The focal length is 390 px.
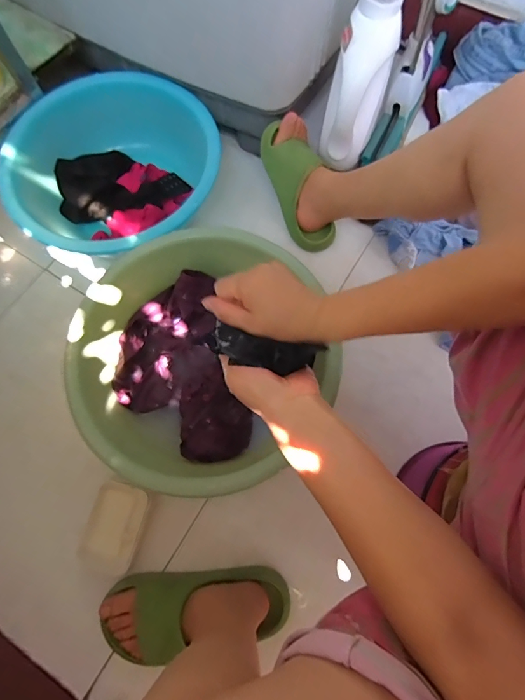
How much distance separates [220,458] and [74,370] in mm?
247

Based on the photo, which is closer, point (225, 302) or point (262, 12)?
point (225, 302)

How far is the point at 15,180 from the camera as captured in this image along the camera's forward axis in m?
0.661

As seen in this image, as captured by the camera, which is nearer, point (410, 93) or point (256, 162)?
point (410, 93)

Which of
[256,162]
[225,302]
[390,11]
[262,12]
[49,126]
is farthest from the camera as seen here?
[256,162]

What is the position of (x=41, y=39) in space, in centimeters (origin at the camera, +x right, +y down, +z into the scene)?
(-40.7, -57.3, 68.4)

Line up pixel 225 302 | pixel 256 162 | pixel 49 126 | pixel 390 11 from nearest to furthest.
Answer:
pixel 225 302 < pixel 390 11 < pixel 49 126 < pixel 256 162

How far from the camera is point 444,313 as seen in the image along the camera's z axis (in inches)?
13.56

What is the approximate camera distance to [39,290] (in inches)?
29.05

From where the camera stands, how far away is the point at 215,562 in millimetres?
639

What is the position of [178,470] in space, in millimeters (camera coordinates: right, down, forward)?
(-114, 163, 539)

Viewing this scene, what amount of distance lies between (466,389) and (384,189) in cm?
29.3

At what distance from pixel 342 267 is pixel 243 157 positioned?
0.321 metres

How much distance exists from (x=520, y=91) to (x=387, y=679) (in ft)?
1.723

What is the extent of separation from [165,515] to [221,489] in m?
0.202

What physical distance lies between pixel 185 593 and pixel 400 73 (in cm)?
89.4

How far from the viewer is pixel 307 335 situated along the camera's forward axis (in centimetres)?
37.7

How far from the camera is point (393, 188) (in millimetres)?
531

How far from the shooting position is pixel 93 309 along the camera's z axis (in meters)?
0.582

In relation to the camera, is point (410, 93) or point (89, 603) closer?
point (89, 603)

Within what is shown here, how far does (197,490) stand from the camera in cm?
50.9

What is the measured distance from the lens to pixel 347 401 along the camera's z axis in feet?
2.295

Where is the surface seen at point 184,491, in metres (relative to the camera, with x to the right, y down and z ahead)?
(-0.100, 0.181, 0.510)
